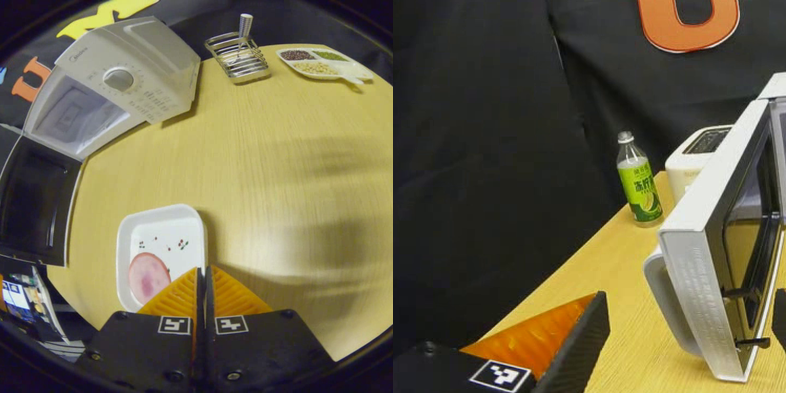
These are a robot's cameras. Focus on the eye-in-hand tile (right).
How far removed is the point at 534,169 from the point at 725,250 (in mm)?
736

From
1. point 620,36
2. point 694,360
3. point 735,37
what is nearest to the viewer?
point 694,360

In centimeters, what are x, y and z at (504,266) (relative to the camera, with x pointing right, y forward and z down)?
(-24.1, 89.2, 21.7)

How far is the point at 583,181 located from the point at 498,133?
29.2cm

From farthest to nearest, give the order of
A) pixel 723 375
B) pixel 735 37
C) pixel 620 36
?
1. pixel 620 36
2. pixel 735 37
3. pixel 723 375

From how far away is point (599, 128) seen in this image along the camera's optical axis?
0.950 m

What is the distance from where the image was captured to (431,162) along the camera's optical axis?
29.63 inches

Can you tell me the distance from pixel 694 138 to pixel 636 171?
0.424 ft

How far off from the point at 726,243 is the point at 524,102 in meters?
0.749

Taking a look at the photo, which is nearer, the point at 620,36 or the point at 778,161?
the point at 778,161

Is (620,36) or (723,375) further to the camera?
(620,36)

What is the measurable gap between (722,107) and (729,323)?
2.244 ft

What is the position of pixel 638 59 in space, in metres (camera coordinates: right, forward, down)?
(0.110, 0.796, -0.400)

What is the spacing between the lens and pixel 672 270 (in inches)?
7.90

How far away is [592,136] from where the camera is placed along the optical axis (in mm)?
962

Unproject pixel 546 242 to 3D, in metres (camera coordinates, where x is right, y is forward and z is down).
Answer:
(-0.125, 0.947, 0.146)

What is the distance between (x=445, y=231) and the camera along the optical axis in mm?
800

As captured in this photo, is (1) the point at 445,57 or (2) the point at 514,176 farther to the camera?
(2) the point at 514,176

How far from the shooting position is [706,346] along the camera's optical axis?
24.0cm

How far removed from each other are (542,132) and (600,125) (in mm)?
174

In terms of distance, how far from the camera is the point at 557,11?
82.6 centimetres

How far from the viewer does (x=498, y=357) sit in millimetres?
103

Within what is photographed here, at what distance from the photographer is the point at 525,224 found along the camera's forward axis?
906 mm
